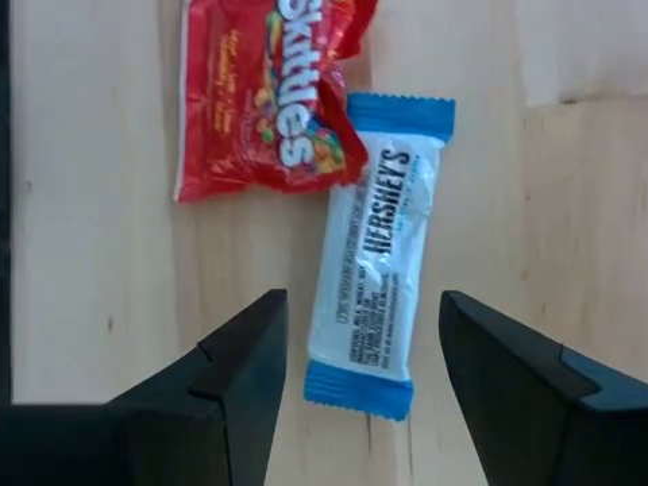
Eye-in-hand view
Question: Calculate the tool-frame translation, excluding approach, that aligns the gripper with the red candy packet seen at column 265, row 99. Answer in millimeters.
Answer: 32 mm to the left / 49 mm up

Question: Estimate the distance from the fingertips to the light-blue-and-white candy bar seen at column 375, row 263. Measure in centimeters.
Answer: 2.1 cm

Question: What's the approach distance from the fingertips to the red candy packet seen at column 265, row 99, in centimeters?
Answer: 4.5 cm

